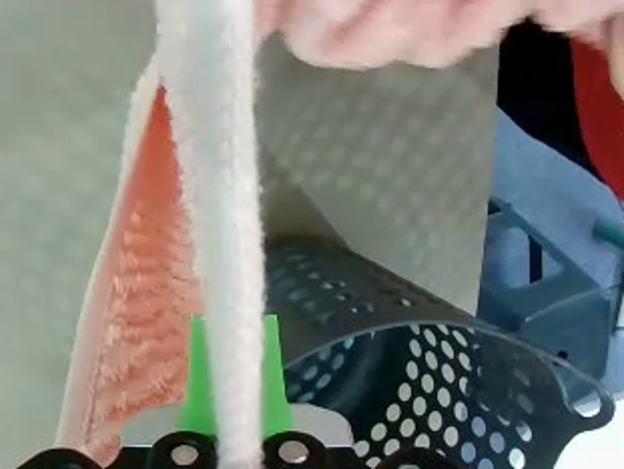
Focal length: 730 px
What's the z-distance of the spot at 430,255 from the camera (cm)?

59.1 centimetres.

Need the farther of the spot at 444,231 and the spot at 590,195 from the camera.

The spot at 590,195.

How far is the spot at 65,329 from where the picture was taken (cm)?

49.8 centimetres.

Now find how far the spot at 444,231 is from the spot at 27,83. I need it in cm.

34.2 centimetres.

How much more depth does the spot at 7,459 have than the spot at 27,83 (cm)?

8.9 centimetres.

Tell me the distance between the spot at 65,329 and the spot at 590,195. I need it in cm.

166.5 centimetres.

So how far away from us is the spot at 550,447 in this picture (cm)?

42.8 centimetres.

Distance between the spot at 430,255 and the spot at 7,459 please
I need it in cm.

37.7 centimetres.

